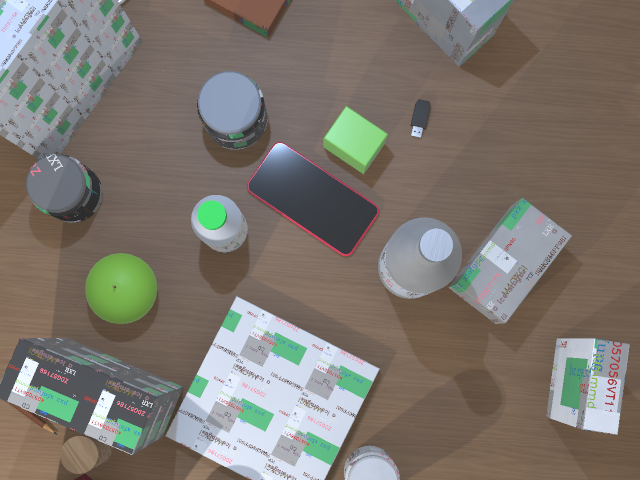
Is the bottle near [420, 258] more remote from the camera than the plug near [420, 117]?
No.
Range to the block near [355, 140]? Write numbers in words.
One hundred twenty-four centimetres.
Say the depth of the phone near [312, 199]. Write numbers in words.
One hundred twenty-nine centimetres.
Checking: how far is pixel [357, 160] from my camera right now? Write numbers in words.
One hundred twenty-four centimetres.
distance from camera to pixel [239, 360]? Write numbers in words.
One hundred twenty-six centimetres.
